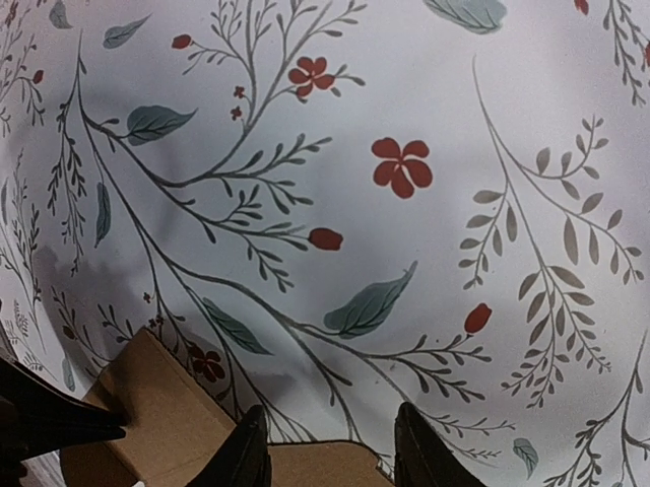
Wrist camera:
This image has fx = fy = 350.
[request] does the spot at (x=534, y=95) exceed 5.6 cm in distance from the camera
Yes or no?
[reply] yes
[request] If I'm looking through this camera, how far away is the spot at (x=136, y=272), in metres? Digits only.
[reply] 0.119
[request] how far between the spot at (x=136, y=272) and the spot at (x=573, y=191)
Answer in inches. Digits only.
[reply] 5.8
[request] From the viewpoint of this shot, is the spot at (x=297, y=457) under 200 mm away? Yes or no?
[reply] yes
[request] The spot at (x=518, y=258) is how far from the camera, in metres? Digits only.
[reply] 0.085
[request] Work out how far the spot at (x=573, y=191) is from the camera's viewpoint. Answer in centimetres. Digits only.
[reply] 7.8
